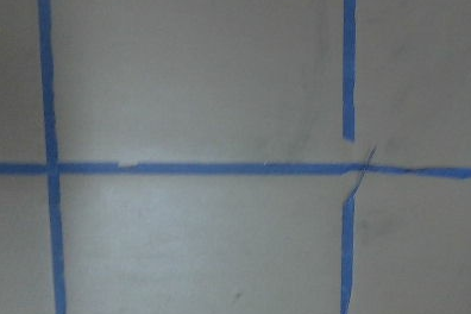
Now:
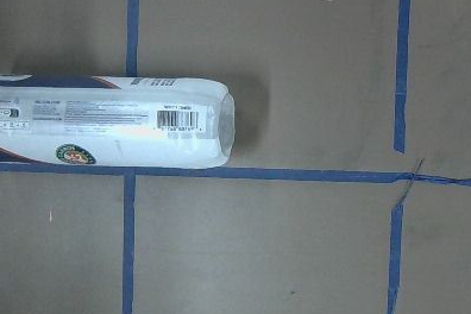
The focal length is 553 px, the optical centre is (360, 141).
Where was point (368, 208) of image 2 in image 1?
[316, 202]
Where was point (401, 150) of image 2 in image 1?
[351, 138]
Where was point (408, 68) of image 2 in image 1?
[356, 47]
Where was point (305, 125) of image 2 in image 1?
[243, 113]
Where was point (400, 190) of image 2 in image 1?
[350, 183]
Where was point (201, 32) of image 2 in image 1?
[121, 12]
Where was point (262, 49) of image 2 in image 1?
[191, 29]
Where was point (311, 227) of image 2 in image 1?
[255, 225]
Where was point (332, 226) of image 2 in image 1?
[278, 223]
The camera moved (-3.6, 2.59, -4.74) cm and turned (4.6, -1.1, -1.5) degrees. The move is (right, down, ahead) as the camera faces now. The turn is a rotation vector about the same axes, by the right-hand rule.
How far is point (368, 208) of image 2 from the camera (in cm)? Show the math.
Match in image 1: (316, 202)
Lens distortion: small
Corrected for the turn = (316, 202) rotated by (-4.6, 1.1, 1.5) degrees = (324, 246)
Disparity in x = 324 - 368 = -44 px
Pixels from centre = 324 - 360 = -36 px
Depth = (focal length * move right - pixels from centre * move ahead) / disparity = (553 * (-3.6) - (-36) * (-4.74)) / (-44) = (-1990.8 - 170.64) / (-44) = -2161.44 / (-44) = 49.1 cm
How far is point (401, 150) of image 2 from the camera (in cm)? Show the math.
Match in image 1: (351, 138)
Lens distortion: small
Corrected for the turn = (351, 138) rotated by (-4.6, 1.1, 1.5) degrees = (361, 182)
Disparity in x = 361 - 401 = -40 px
Pixels from centre = 361 - 360 = 1 px
Depth = (focal length * move right - pixels from centre * move ahead) / disparity = (553 * (-3.6) - 1 * (-4.74)) / (-40) = (-1990.8 - (-4.74)) / (-40) = -1986.06 / (-40) = 49.7 cm
